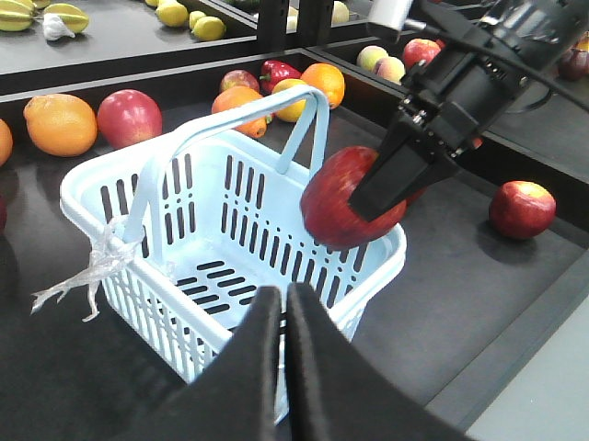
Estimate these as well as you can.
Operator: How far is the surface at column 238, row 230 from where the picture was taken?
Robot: 53.5 centimeters
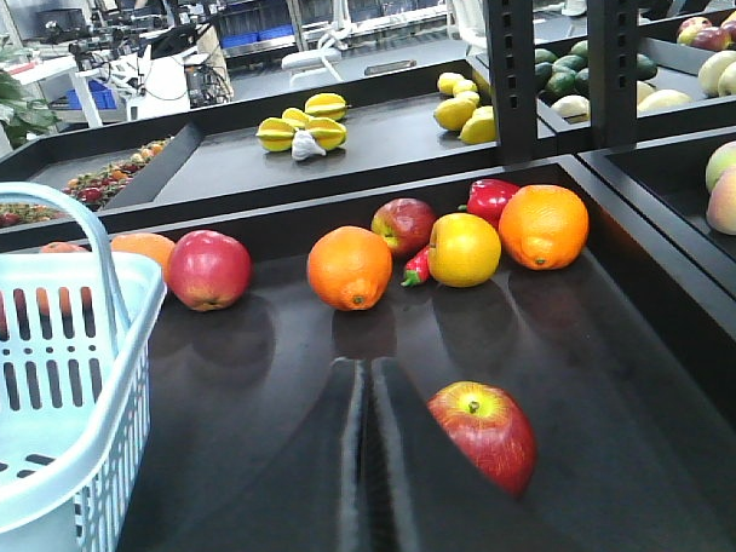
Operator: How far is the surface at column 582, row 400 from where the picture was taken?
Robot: 48.7 centimeters
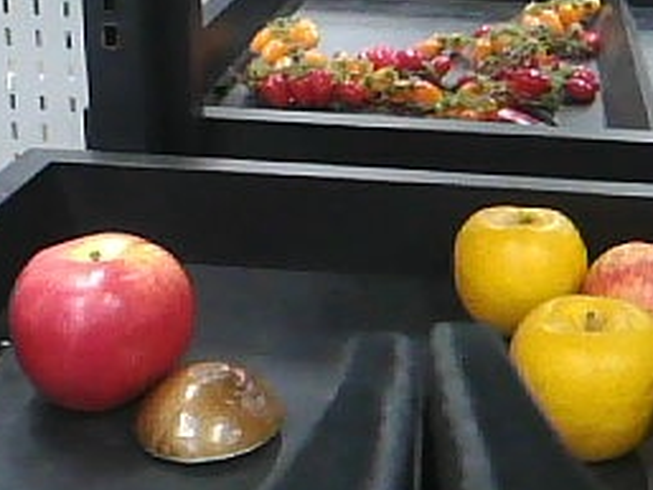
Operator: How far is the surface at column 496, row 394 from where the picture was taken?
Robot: 10.2 centimeters
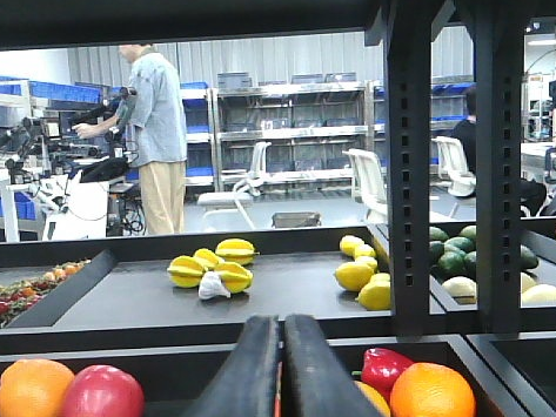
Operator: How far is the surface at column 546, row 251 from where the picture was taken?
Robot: 146.0 centimeters
